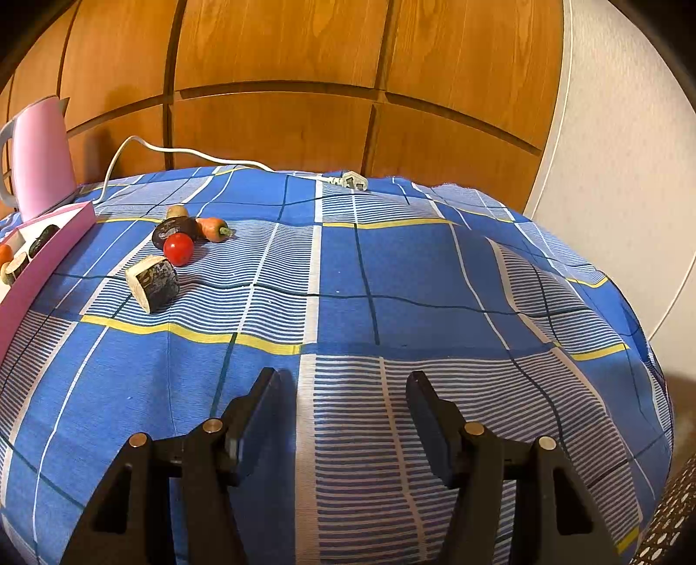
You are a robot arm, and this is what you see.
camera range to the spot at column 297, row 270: 19 cm
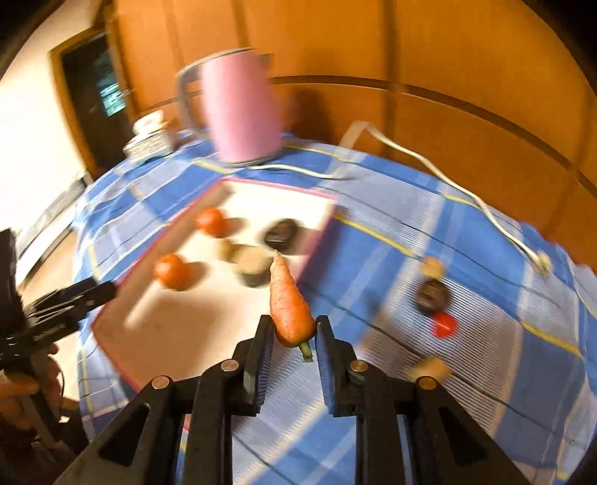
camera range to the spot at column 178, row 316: 22 cm
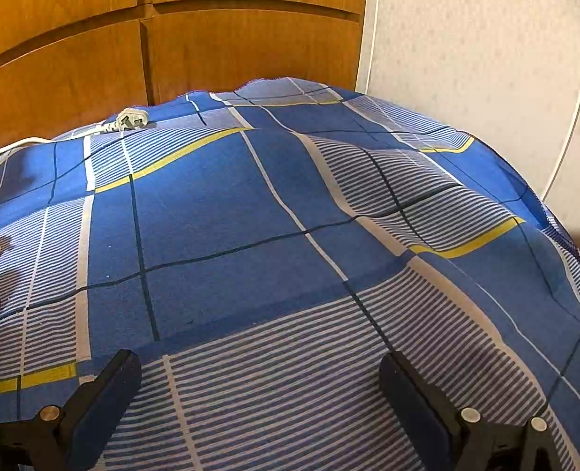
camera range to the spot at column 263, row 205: 19 cm
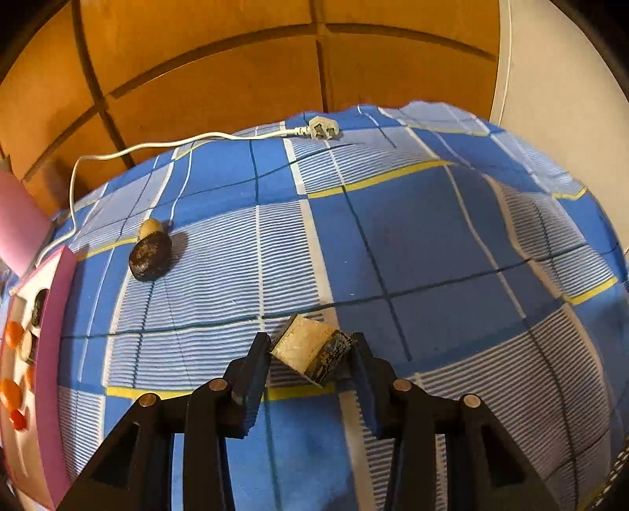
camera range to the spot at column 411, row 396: 7 cm
